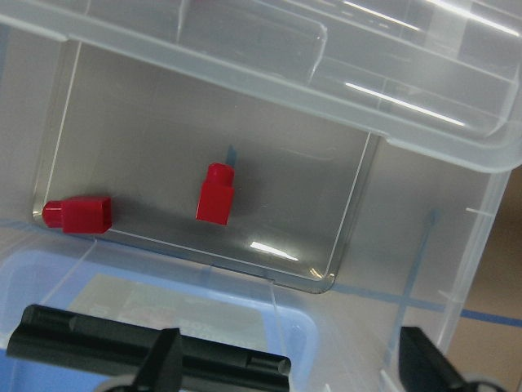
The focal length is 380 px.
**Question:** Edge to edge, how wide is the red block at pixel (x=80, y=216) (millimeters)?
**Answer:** about 33 mm

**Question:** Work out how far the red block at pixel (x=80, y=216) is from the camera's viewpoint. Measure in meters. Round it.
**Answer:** about 0.35 m

